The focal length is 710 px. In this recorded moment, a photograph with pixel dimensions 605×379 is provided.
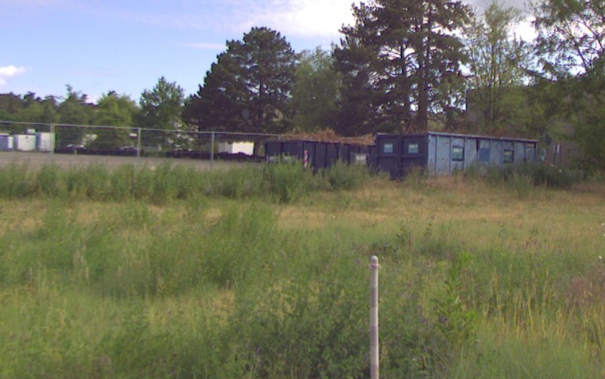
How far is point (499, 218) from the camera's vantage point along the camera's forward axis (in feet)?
49.9

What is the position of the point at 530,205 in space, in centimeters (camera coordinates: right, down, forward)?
(585, 40, 1786)

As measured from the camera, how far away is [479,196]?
763 inches

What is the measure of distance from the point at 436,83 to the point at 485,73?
558 centimetres

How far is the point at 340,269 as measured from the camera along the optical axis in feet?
24.9

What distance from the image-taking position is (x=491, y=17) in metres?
58.7

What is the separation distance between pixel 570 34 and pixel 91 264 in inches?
858

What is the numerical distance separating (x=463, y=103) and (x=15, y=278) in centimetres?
5660

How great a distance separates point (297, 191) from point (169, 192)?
123 inches

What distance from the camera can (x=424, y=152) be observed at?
23.2m

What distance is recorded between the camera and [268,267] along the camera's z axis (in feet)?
25.4

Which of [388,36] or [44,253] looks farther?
[388,36]

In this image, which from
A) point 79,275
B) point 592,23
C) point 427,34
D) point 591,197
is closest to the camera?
point 79,275

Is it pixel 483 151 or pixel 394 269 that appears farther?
pixel 483 151

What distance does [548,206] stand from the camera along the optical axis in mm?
17743

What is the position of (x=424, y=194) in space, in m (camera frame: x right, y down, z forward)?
(3.36, 0.14, 19.22)

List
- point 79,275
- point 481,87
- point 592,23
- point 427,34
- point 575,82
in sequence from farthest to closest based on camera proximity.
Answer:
1. point 427,34
2. point 481,87
3. point 592,23
4. point 575,82
5. point 79,275

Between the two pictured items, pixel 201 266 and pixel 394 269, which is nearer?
pixel 201 266

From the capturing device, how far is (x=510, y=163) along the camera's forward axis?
23.7 m

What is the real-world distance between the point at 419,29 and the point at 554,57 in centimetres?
3499

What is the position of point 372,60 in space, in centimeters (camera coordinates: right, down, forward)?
(605, -1054, 5995)

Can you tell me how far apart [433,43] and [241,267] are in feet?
195

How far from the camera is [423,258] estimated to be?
8.95 meters
